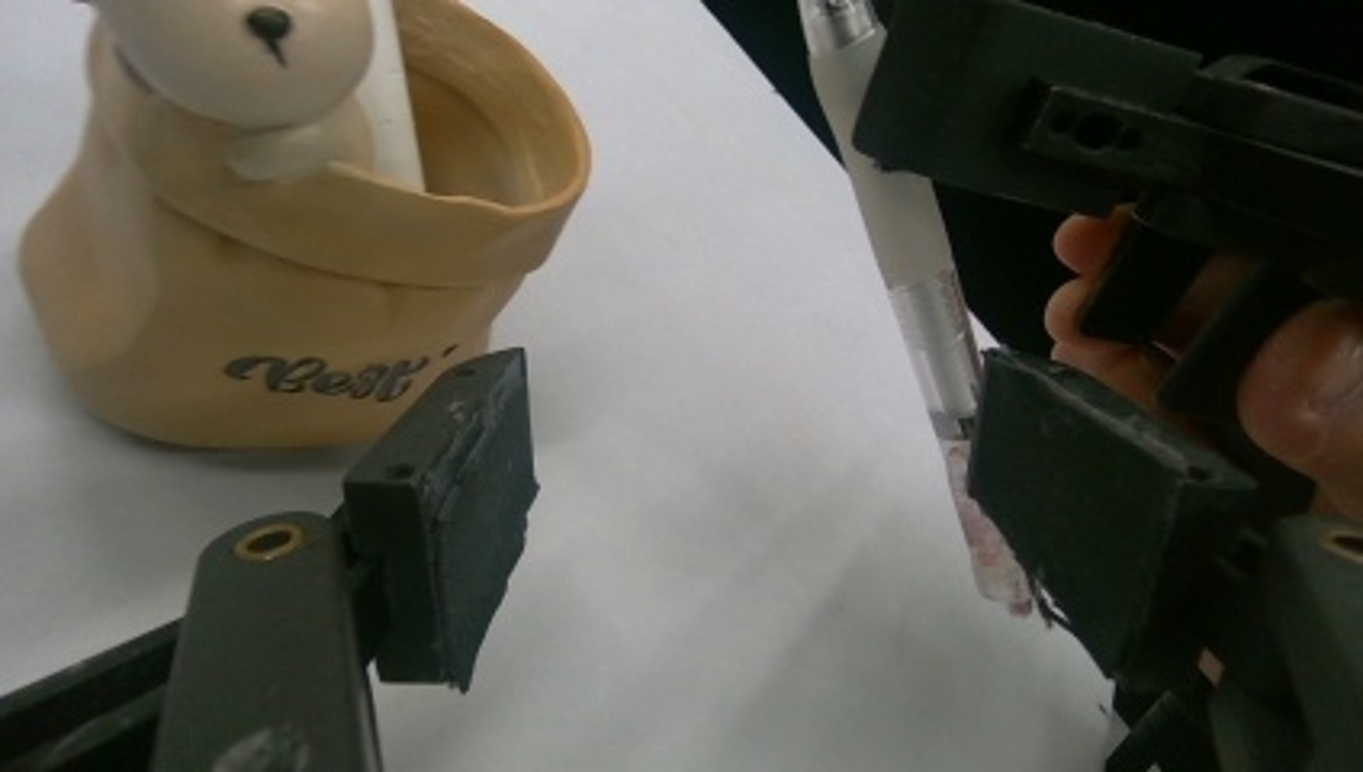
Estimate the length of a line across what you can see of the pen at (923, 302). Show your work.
Physical size ~ 1.0 cm
Edges: (897, 311), (958, 292)
Size in pixels = sqrt((958 - 897)**2 + (311 - 292)**2) = 64 px
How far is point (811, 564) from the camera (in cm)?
22.5
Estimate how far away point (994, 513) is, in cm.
9.6
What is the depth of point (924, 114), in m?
0.09
